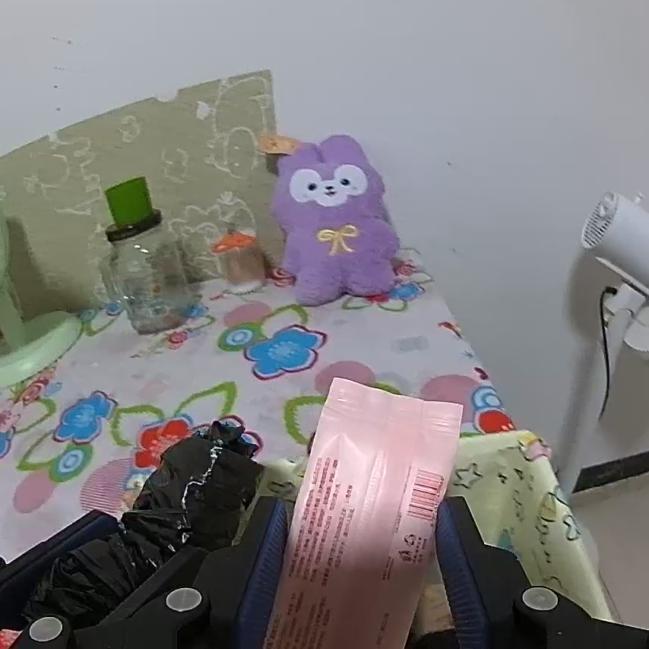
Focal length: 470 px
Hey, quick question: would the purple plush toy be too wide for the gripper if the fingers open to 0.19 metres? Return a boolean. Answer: false
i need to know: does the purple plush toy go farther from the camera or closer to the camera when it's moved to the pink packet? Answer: closer
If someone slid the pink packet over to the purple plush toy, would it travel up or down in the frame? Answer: up
